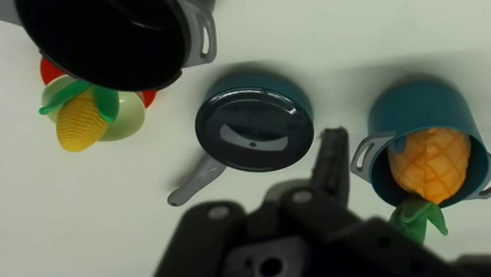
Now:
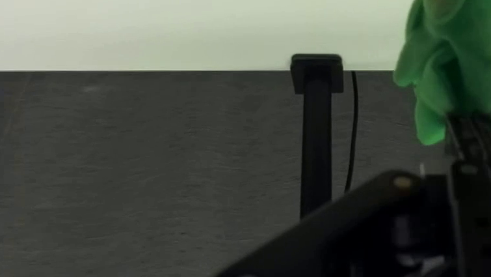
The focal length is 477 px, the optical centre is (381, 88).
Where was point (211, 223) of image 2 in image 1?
out of view
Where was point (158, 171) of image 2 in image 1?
out of view
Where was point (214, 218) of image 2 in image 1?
out of view
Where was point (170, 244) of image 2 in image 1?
out of view
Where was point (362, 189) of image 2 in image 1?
on the gripper
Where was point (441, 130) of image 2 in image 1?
moved
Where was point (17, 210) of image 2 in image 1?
out of view
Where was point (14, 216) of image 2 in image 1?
out of view
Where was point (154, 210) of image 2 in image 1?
out of view
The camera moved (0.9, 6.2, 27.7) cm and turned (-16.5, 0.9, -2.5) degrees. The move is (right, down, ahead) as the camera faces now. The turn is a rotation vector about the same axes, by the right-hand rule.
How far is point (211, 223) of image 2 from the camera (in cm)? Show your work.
In image 1: out of view, so can't triangulate
Estimated depth ≈ 82.1 cm
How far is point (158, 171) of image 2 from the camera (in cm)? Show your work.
In image 1: out of view, so can't triangulate
Estimated depth ≈ 86.4 cm
